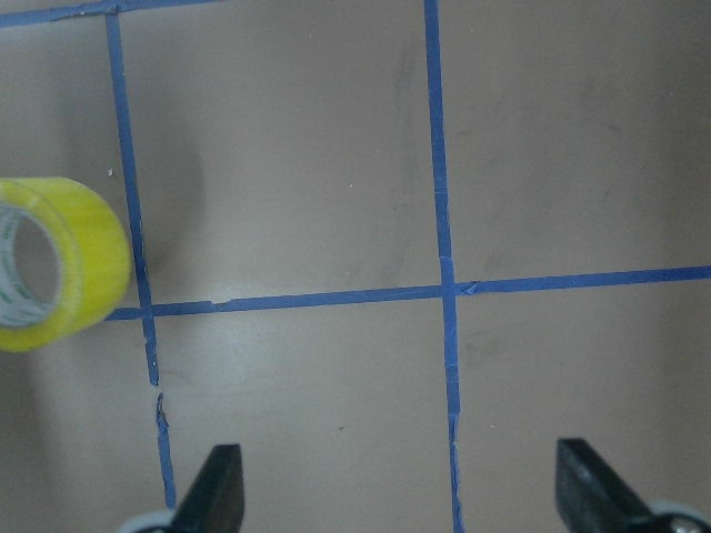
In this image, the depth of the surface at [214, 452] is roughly 14.0 cm.
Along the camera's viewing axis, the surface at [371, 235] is 40.3 cm out.
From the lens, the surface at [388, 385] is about 41.9 cm away.
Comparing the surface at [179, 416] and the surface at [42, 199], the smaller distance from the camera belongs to the surface at [42, 199].
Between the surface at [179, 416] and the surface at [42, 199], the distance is 20.7 cm.
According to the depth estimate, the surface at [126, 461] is 44.0 cm from the camera.
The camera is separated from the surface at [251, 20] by 38.5 cm.
